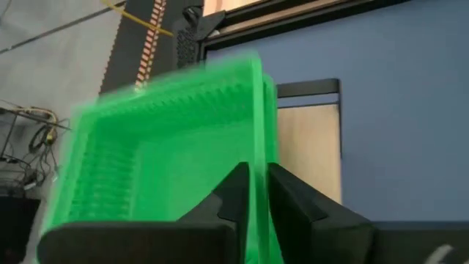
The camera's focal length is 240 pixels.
Do you have the green basket in sight?
Yes.
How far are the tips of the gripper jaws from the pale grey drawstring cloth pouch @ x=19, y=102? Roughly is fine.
No pale grey drawstring cloth pouch in view.
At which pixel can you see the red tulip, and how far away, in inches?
No red tulip visible.
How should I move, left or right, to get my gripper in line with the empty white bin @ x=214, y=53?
Not in frame.
